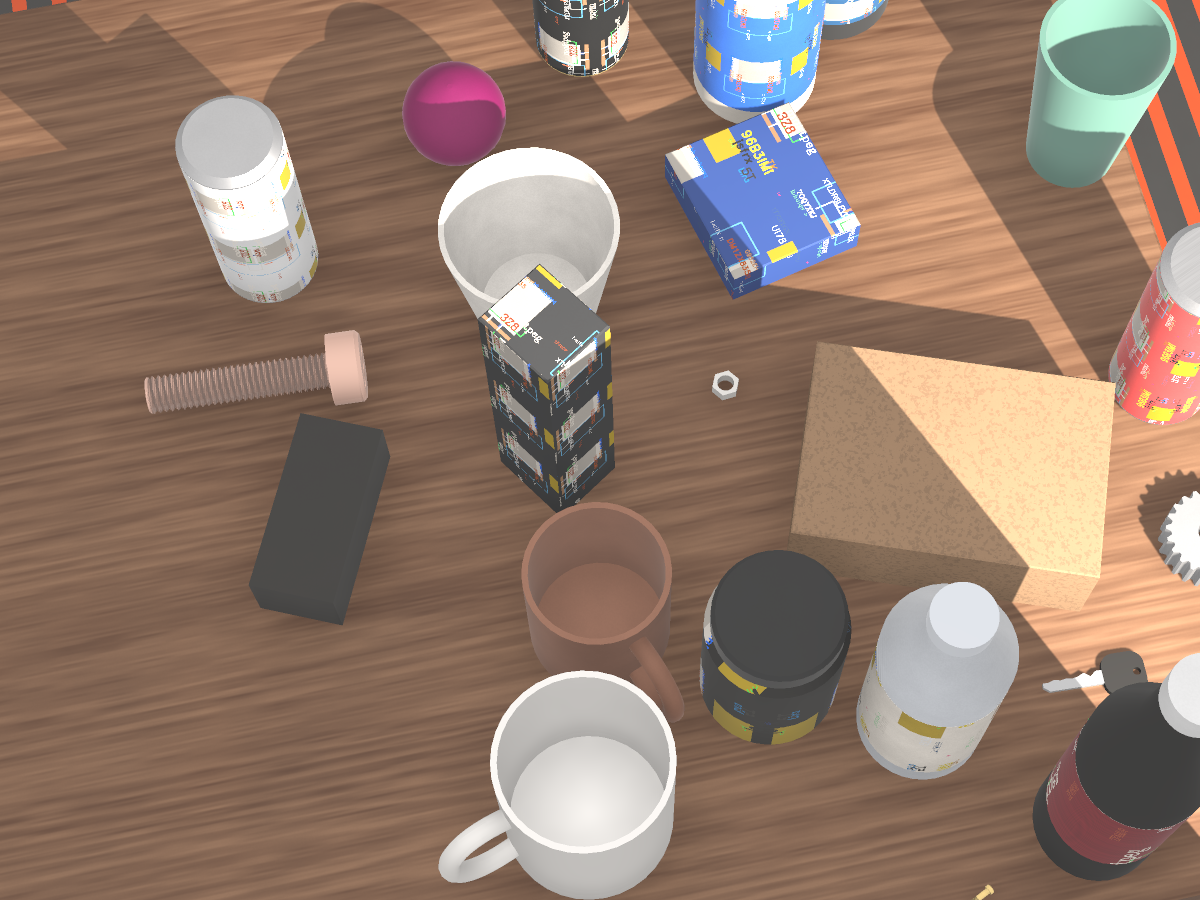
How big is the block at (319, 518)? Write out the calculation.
Actual size ≈ 10.1 cm
Edge pixels: (293, 614), (347, 423)
Size in pixels = √((347 - 293)² + (614 - 423)²) = 198 px
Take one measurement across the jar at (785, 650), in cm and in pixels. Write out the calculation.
Actual size ≈ 6.7 cm
Edge pixels: (703, 626), (842, 667)
Size in pixels = √((842 - 703)² + (667 - 626)²) = 145 px
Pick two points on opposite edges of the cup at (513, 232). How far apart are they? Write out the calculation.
Actual size ≈ 9.2 cm
Edge pixels: (438, 236), (619, 227)
Size in pixels = √((619 - 438)² + (236 - 227)²) = 181 px
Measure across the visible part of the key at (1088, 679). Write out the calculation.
Actual size ≈ 4.9 cm
Edge pixels: (1051, 692), (1143, 662)
Size in pixels = √((1143 - 1051)² + (692 - 662)²) = 97 px
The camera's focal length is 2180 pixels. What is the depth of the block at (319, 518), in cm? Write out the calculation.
Depth = focal length · actual size / size in pixels = 2180 · 10.1 / 198 = 111.2 cm
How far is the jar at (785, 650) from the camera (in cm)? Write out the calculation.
Depth = focal length · actual size / size in pixels = 2180 · 6.7 / 145 = 100.7 cm
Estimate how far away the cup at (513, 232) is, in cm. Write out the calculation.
Depth = focal length · actual size / size in pixels = 2180 · 9.2 / 181 = 110.8 cm
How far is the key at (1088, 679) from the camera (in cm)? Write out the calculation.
Depth = focal length · actual size / size in pixels = 2180 · 4.9 / 97 = 110.1 cm
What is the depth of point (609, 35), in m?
1.20
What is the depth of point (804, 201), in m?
1.17
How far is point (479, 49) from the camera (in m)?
1.24
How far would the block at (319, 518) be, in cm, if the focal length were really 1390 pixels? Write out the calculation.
Depth = focal length · actual size / size in pixels = 1390 · 10.1 / 198 = 70.9 cm
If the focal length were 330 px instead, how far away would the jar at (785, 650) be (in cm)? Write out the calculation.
Depth = focal length · actual size / size in pixels = 330 · 6.7 / 145 = 15.2 cm
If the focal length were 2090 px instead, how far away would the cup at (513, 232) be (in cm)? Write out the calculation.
Depth = focal length · actual size / size in pixels = 2090 · 9.2 / 181 = 106.2 cm
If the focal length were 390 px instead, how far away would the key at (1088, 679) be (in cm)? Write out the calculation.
Depth = focal length · actual size / size in pixels = 390 · 4.9 / 97 = 19.7 cm
